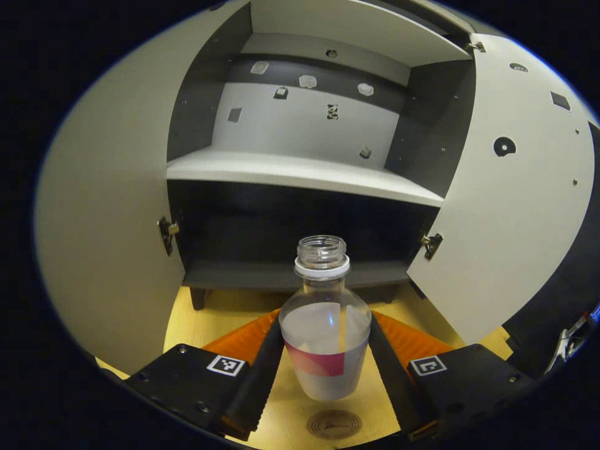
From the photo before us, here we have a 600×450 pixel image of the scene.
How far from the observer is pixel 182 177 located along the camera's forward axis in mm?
214

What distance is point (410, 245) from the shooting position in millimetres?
362

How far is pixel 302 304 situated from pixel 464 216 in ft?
0.96

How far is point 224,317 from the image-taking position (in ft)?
1.12

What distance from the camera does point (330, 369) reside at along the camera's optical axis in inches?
3.84

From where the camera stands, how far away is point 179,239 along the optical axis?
273 millimetres

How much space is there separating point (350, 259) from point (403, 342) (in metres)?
0.30

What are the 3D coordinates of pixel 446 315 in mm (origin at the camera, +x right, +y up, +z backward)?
(239, -174, -235)

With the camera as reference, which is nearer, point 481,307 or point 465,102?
point 481,307

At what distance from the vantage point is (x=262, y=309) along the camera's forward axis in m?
0.38

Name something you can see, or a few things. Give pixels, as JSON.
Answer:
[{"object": "white cabinet", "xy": [303, 169]}, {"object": "round brown coaster", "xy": [335, 423]}, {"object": "clear capless bottle", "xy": [324, 325]}]

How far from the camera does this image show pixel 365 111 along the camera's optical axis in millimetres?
433

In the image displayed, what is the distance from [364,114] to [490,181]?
38.0 cm

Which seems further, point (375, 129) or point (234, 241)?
point (375, 129)

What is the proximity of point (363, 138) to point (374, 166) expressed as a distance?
99mm

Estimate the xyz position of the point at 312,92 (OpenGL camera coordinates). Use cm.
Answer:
(1.5, 37.4, -39.6)

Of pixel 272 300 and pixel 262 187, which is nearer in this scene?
pixel 272 300

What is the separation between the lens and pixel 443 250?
271 millimetres
